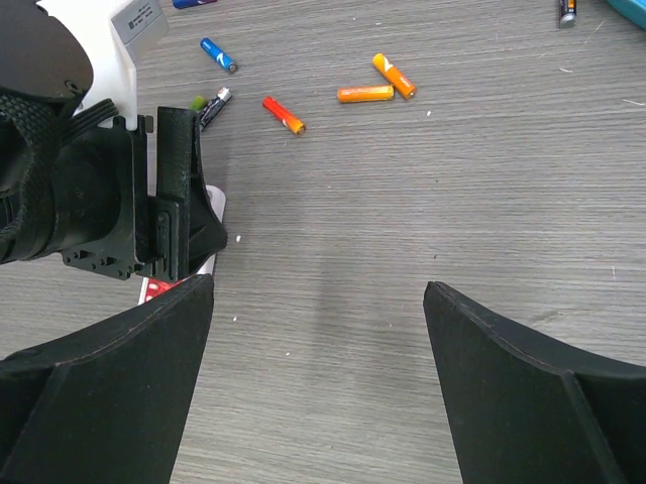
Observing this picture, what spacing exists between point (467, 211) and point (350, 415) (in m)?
0.159

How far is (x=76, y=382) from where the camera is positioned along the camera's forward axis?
69mm

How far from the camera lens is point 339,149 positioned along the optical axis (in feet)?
0.992

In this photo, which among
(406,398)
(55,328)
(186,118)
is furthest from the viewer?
(55,328)

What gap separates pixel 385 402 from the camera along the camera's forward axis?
26.0 cm

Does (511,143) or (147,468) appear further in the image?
(511,143)

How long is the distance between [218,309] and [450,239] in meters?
0.179

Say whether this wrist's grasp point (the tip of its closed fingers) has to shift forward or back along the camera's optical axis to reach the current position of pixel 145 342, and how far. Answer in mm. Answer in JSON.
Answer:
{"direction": "back", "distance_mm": 54}

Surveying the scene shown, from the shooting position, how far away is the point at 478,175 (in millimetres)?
272

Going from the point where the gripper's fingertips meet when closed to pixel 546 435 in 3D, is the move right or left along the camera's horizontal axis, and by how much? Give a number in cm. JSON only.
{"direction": "right", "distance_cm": 4.2}

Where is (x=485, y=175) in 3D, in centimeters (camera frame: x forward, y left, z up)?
(27.1, -11.0, 4.5)

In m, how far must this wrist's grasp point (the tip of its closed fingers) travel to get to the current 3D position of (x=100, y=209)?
0.122

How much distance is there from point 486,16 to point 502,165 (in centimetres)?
11.9

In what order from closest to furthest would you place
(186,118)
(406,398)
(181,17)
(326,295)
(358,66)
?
(186,118), (406,398), (326,295), (358,66), (181,17)

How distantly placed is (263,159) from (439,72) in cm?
15.0

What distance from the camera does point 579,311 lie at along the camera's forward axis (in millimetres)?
241

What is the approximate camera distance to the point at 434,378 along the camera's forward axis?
255 millimetres

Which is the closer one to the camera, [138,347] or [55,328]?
[138,347]

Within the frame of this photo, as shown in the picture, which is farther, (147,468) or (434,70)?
(434,70)

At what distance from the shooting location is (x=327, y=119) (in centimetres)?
31.0

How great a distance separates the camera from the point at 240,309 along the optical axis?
0.298 m

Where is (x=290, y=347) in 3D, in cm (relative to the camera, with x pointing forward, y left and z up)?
(28.3, 2.5, -7.6)

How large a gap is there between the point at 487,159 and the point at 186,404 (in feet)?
0.792

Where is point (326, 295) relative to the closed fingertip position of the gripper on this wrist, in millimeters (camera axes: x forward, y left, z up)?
(134, -4, -21)

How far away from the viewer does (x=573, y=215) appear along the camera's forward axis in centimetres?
25.2

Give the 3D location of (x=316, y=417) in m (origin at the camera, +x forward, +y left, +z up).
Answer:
(0.269, 0.006, -0.120)
